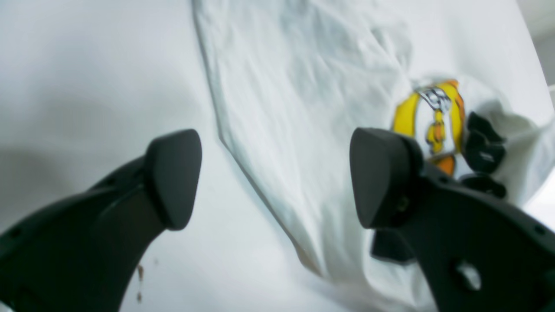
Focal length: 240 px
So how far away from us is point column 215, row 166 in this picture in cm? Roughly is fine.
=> About 20 cm
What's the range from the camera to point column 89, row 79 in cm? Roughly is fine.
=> About 18 cm
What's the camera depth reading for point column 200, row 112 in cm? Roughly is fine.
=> About 21 cm
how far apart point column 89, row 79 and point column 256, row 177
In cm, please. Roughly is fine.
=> About 15 cm
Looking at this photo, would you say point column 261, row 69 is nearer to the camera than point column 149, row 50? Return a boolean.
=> False
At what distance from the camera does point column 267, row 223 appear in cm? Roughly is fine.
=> About 21 cm
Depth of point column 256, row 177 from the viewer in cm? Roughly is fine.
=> About 21 cm
